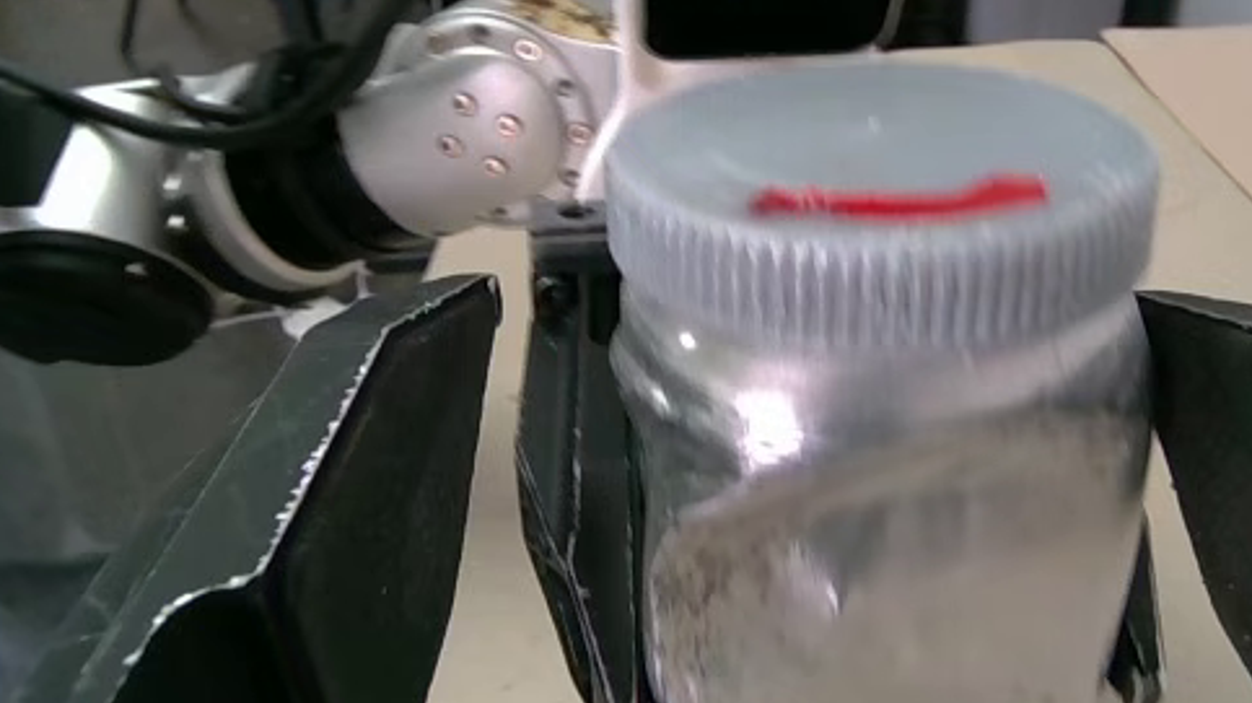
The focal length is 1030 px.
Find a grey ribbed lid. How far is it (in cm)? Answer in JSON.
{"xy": [994, 278], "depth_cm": 8.2}
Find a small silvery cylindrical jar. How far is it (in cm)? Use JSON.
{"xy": [880, 351], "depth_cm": 8.1}
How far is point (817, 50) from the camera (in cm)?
16.1
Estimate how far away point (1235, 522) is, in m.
0.08
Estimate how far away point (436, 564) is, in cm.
7.9
